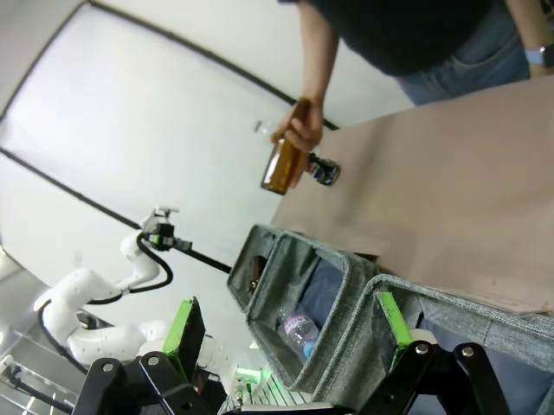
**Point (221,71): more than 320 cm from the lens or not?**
No

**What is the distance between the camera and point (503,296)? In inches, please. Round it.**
11 in

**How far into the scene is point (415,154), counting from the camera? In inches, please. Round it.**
21 in

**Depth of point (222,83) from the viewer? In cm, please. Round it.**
169 cm

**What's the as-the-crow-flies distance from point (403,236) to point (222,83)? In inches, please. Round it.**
60 in

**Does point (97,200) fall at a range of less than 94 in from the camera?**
Yes

